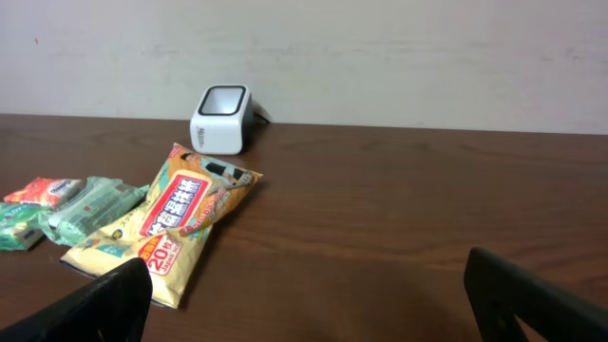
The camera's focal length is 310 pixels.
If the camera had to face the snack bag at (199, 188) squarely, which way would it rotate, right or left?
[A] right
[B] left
B
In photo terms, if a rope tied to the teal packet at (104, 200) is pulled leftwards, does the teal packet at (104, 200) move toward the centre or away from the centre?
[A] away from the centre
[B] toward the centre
A
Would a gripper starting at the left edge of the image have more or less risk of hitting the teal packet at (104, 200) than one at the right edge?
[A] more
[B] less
A
